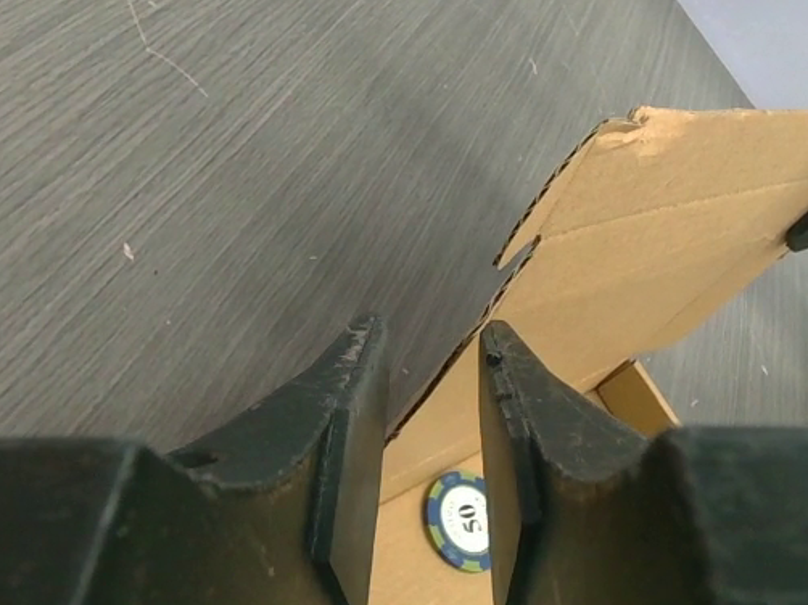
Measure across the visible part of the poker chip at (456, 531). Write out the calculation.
Physical span ≈ 3.7 cm
Endpoints: (453, 472), (459, 568)
Span in pixels = √((459 - 453)² + (568 - 472)²) = 96 px
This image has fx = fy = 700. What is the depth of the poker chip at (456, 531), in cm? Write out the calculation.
Distance = focal length × physical span / span in pixels = 700 × 3.7 / 96 = 27.0 cm
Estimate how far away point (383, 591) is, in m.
0.26
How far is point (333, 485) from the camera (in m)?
0.07
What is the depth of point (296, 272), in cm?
28.4
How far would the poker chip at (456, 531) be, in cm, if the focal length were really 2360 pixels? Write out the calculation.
Distance = focal length × physical span / span in pixels = 2360 × 3.7 / 96 = 91.0 cm
